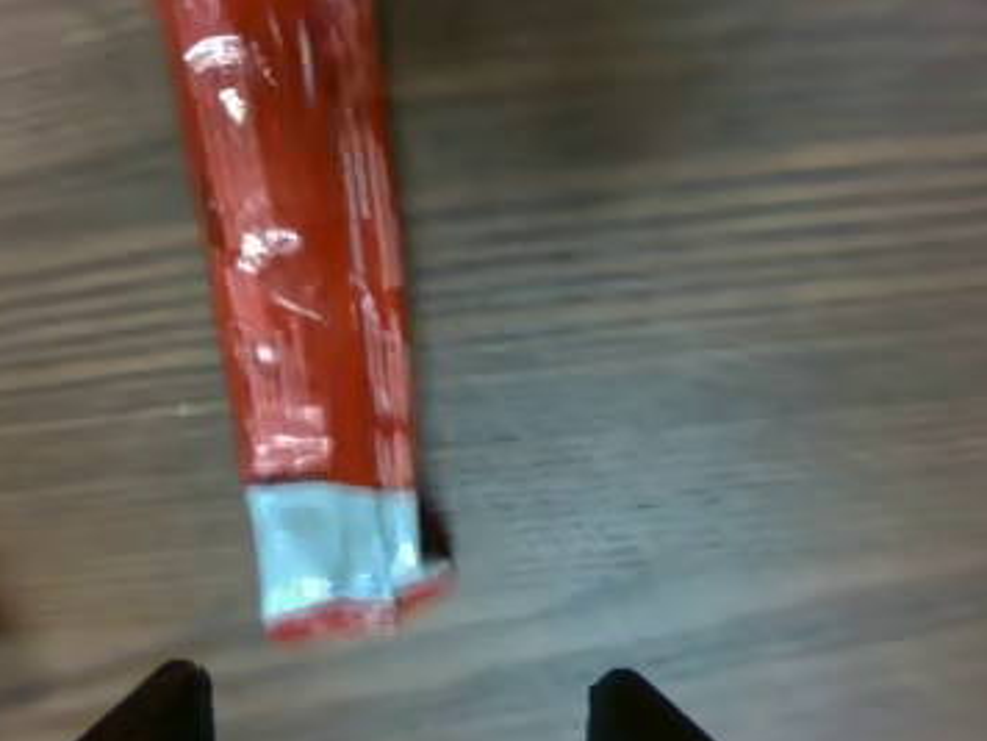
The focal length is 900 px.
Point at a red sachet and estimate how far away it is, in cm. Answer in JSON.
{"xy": [292, 251], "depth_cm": 13.2}
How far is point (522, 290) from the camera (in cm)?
13.8
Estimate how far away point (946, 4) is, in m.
0.115
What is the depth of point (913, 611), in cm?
15.6
